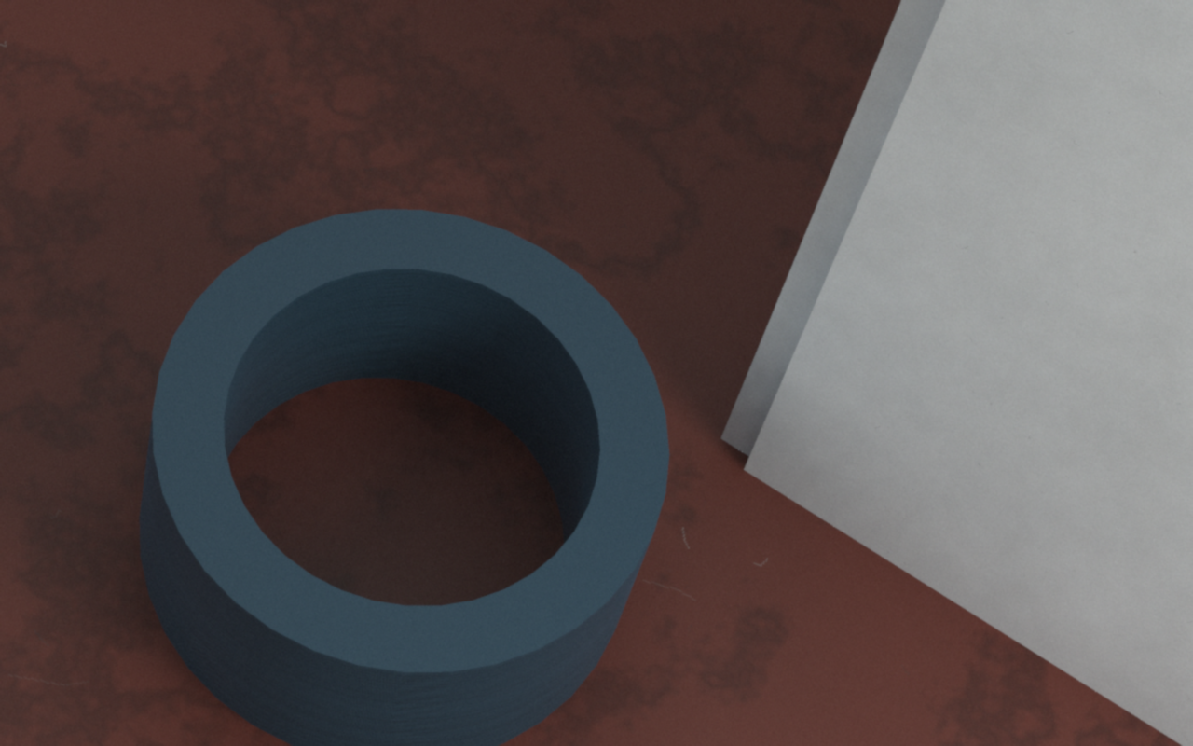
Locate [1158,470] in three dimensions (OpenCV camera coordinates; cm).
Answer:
(10.9, 1.9, 74.1)

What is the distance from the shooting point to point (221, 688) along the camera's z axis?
77.8 cm

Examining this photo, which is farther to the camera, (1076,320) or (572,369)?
(572,369)

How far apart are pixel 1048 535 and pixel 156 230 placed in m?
0.206

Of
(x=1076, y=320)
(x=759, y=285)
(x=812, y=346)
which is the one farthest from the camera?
(x=759, y=285)

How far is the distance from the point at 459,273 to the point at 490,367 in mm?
32

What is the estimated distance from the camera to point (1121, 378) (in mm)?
725

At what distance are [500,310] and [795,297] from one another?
0.062 meters

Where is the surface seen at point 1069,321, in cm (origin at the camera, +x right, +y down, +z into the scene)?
(8.9, -1.0, 72.0)

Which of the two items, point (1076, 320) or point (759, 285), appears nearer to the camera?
point (1076, 320)

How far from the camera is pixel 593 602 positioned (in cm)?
75.4

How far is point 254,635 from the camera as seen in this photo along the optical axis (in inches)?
29.45

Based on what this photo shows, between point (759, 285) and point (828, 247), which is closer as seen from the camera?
point (828, 247)

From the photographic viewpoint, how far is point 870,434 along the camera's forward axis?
789 millimetres

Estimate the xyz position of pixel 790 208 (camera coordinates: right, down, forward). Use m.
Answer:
(0.044, -0.037, 0.862)

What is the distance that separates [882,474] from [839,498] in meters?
0.020

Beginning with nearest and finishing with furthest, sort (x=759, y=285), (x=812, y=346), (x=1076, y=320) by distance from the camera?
(x=1076, y=320), (x=812, y=346), (x=759, y=285)

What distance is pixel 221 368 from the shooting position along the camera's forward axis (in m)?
0.766

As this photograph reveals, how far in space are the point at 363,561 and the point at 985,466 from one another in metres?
0.133

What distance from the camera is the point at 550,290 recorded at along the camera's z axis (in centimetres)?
78.6

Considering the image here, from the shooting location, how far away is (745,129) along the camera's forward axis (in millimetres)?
870

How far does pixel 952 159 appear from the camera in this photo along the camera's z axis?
2.304 ft

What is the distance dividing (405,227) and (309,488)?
0.062m
